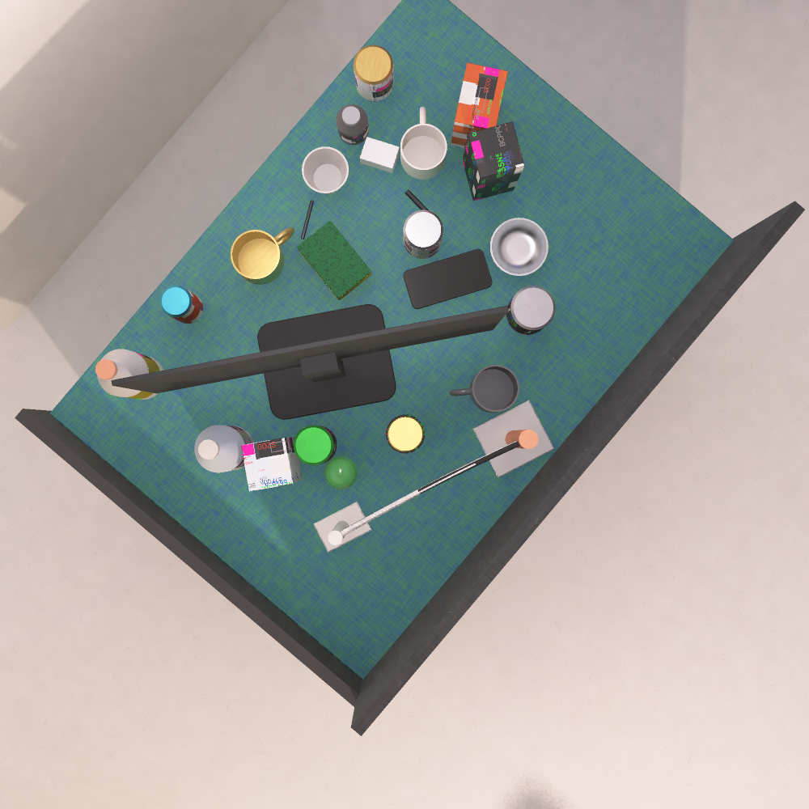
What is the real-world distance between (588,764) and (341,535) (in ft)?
3.771

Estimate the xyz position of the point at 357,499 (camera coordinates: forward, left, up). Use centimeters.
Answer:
(238.5, 8.1, -16.4)

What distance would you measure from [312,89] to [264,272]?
2.555 feet

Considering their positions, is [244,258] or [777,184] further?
[777,184]

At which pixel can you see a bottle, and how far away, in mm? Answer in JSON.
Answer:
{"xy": [124, 368], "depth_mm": 2153}

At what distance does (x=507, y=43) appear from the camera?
9.912ft

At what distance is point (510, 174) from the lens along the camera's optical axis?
2223mm

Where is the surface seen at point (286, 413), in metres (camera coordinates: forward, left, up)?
(2.379, 0.202, -0.016)

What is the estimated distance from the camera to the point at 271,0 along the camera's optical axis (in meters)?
2.919

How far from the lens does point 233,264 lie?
231.0 centimetres

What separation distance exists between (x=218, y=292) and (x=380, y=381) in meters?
0.320

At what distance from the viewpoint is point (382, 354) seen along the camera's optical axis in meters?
2.381

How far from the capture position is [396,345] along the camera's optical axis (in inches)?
88.48

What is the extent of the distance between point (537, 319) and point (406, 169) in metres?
0.351

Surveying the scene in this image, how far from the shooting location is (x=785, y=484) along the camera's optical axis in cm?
299.9

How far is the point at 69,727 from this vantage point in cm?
298.6

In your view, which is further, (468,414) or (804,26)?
(804,26)

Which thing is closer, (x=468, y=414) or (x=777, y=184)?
(x=468, y=414)

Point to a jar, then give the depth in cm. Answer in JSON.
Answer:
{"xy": [405, 434], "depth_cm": 223.4}
